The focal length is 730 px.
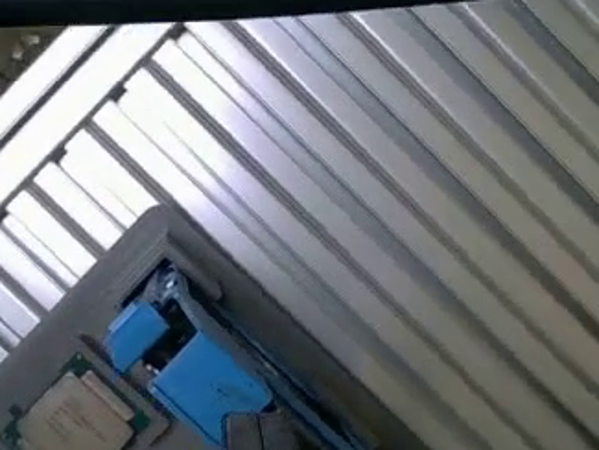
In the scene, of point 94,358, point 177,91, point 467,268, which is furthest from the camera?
point 467,268

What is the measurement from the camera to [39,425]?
31.0cm

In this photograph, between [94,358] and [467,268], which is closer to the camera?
[94,358]

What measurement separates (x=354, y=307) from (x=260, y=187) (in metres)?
0.073

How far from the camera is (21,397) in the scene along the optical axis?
0.319 metres

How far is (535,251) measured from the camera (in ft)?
1.199

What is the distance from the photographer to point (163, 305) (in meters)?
0.196

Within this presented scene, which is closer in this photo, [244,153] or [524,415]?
[244,153]

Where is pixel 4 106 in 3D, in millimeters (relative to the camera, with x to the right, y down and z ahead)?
(-137, -56, 324)

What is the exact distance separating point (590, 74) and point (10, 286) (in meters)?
0.294

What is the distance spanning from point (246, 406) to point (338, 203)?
0.178m

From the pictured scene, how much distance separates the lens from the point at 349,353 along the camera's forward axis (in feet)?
1.158

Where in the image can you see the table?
(220, 98)

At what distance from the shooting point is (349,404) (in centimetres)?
35.1

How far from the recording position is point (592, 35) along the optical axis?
14.39 inches

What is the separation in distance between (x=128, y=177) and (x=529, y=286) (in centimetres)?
20.0

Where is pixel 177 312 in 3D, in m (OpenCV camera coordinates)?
(-0.033, 0.024, 0.197)

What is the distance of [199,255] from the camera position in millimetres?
331
